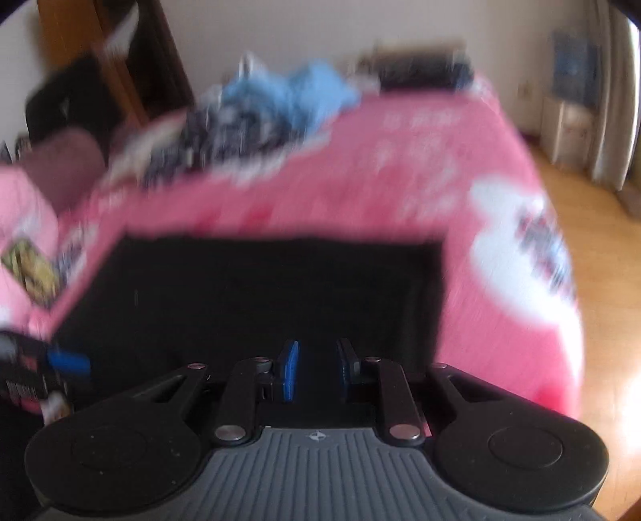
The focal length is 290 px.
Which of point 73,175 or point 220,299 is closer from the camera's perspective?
point 220,299

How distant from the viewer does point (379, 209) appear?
0.310 metres

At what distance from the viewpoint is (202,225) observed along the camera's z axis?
38.5 cm

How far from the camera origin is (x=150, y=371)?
0.233 m

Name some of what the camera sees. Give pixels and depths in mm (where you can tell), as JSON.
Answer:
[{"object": "wooden floor", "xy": [601, 249]}, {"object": "light blue cloth", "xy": [289, 92], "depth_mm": 506}]

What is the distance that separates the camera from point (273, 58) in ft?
4.645

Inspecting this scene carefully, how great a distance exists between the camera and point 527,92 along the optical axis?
3.511 feet

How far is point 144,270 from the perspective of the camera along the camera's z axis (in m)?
0.330

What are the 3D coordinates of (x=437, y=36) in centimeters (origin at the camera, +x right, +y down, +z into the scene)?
(59.9, -121.0, 105.3)

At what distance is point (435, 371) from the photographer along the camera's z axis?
83 mm

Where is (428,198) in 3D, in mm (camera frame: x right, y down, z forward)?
(119, -84, 301)

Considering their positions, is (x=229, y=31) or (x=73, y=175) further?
(x=229, y=31)

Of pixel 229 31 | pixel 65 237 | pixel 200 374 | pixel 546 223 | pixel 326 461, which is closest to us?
pixel 326 461

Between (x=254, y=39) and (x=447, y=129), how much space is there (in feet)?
5.305

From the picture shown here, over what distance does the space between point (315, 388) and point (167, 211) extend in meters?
0.393

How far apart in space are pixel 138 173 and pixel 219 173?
0.746ft

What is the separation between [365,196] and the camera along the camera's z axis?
0.331 meters

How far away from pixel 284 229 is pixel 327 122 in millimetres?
318
